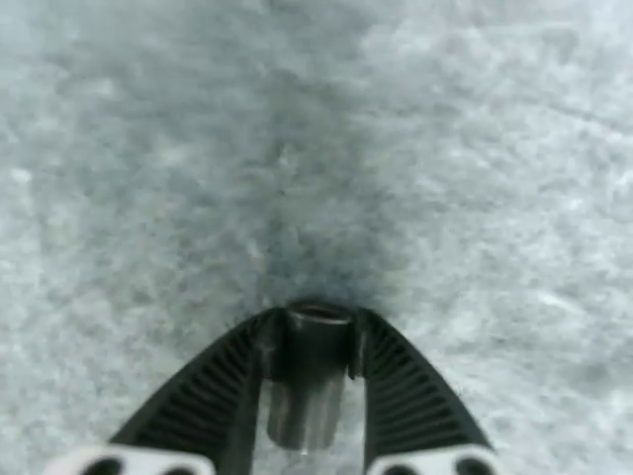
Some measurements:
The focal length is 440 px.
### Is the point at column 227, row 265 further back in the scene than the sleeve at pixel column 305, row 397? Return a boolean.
true

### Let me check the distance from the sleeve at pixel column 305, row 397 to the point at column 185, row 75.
approx 10.0 cm

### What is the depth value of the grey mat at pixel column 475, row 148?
Estimated at 13.2 cm.

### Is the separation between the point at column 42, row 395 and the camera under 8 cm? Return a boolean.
false

